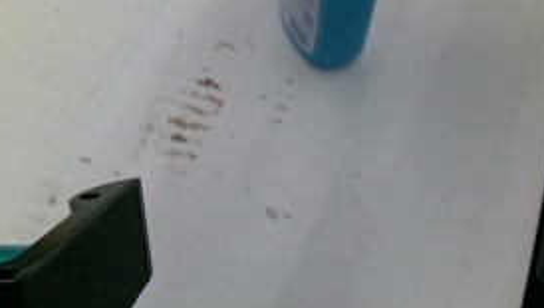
Where along the depth axis is the surface at <298, 110>, counting from the camera? Report lengths in centimetres. 30 centimeters from the camera.
Which object has the greater depth, the surface at <159, 245> or the surface at <455, 68>? The surface at <455, 68> is more distant.
So how far away from us is the surface at <245, 120> in this picture? Report lengths in centimetres. About 30 centimeters.
Give me the range from the camera to the surface at <314, 221>. Report lengths in centimetres. 27 centimeters.
In three-dimensional space, how far apart are the surface at <159, 245> and the surface at <314, 221>? Report lengths in centimetres. Best guess: 10 centimeters.
Compute the depth of the surface at <6, 136> in camera coordinates. Report lengths in centimetres. It's roughly 30 centimeters from the lens.
how far between the surface at <298, 110> and the surface at <173, 209>
Report lengths in centimetres. ~11 centimeters
